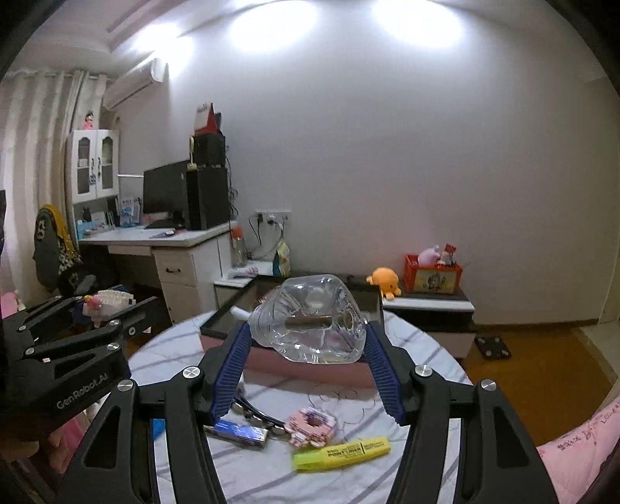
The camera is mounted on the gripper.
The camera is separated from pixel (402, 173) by 1.24 m.
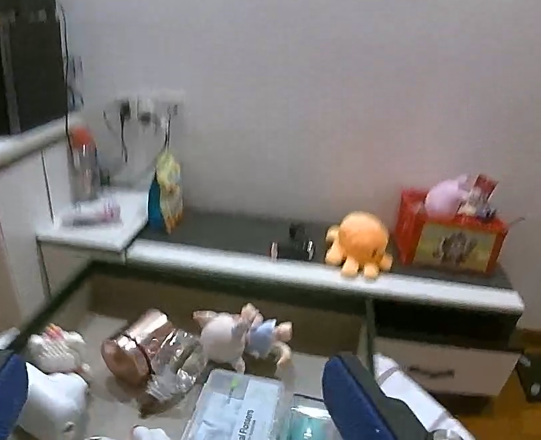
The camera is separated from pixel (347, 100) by 1.22 m.
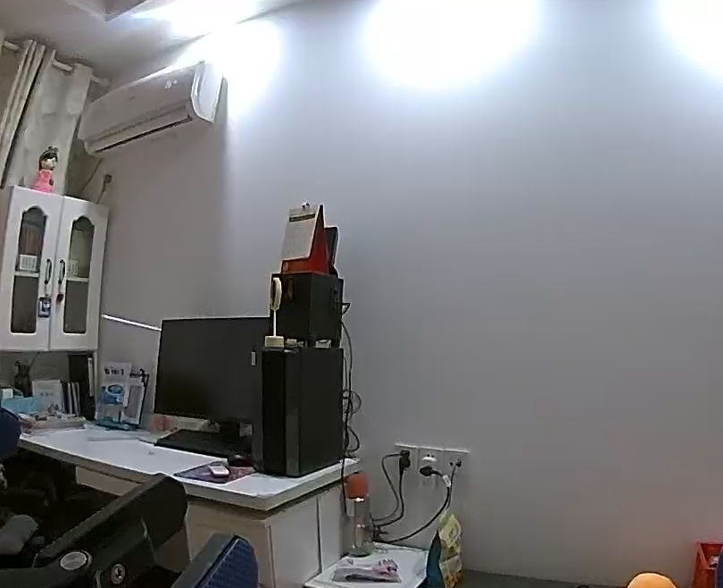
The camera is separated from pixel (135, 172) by 2.47 m.
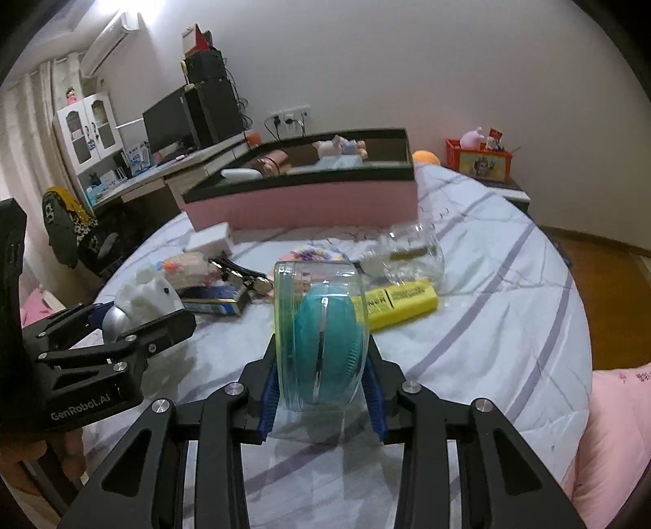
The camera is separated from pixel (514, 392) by 0.09 m.
